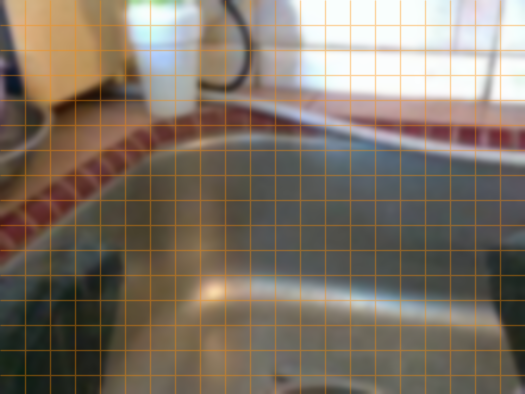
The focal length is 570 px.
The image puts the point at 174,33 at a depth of 40.1 cm.
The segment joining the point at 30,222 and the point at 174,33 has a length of 17.5 cm.
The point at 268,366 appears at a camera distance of 40.1 cm.
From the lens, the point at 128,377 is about 37.3 cm away.
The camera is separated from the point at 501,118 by 42.2 cm.
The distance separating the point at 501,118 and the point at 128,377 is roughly 32.6 cm.
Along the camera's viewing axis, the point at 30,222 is 30.0 cm out.
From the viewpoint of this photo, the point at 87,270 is 8.0 cm away.
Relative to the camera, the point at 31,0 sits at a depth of 36.7 cm.
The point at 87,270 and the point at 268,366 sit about 34.0 cm from each other.
